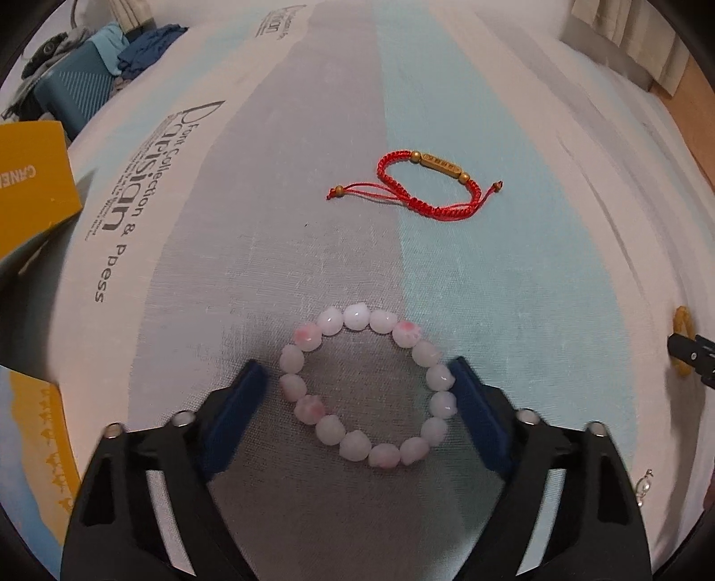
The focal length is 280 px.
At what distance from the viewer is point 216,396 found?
7.9 cm

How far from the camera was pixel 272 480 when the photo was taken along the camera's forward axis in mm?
92

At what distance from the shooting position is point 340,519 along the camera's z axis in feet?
0.278

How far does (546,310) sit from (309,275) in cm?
12.6

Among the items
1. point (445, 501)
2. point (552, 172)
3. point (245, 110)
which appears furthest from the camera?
point (245, 110)

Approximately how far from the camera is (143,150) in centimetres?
20.4

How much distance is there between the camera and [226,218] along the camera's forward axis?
149 millimetres

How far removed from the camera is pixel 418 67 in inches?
10.07

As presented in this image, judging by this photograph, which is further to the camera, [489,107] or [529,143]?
[489,107]

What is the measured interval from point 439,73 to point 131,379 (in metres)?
0.416

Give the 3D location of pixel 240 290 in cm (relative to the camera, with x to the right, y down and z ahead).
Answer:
(-5.7, -0.1, 12.8)

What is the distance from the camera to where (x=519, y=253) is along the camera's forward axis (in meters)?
0.137

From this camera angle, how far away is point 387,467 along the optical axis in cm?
9.4

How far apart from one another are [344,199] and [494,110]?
21.5 cm

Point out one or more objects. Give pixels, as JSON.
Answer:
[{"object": "teal suitcase", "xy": [75, 98]}, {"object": "yellow box", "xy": [31, 178]}, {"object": "red cord bracelet", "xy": [447, 209]}, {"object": "yellow bracelet", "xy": [681, 320]}]

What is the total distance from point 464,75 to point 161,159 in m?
0.368

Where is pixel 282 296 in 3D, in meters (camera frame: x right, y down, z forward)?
(-0.035, 0.001, 0.127)

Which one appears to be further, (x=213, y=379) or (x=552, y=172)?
(x=552, y=172)
